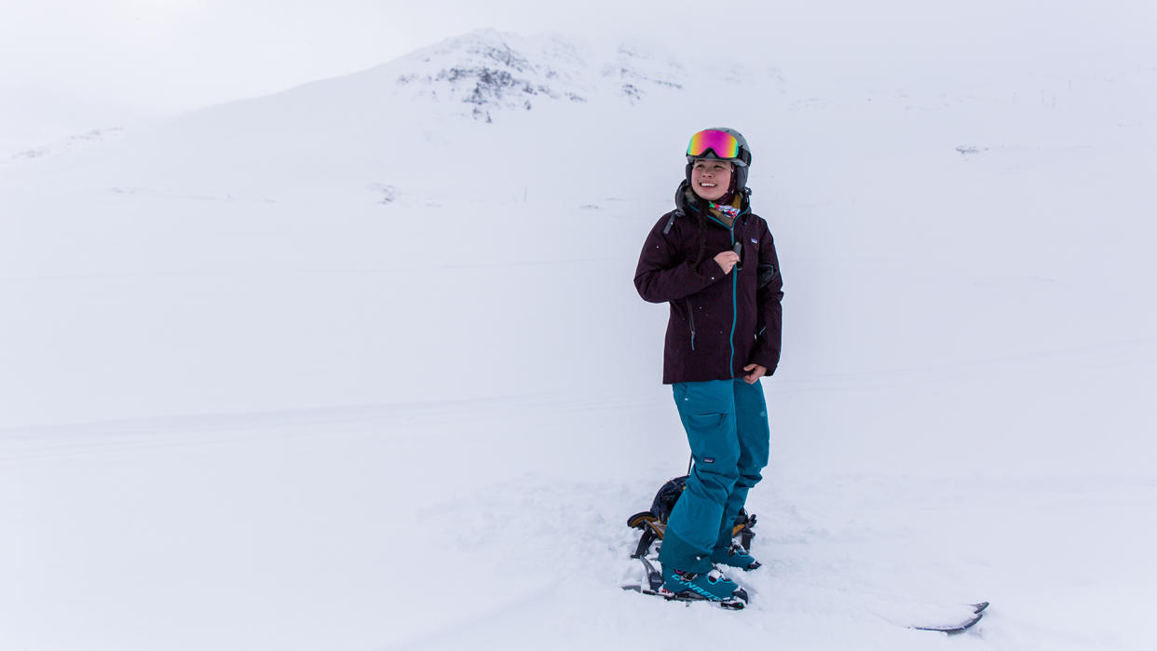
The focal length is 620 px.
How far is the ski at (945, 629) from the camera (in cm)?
244.3
